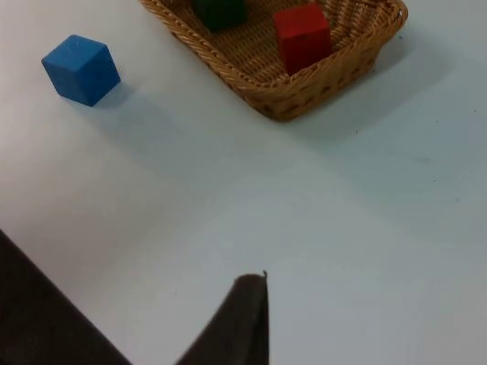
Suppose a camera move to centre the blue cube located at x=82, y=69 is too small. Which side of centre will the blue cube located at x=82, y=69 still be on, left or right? left
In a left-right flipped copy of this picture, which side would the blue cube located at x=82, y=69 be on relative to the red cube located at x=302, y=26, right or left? right
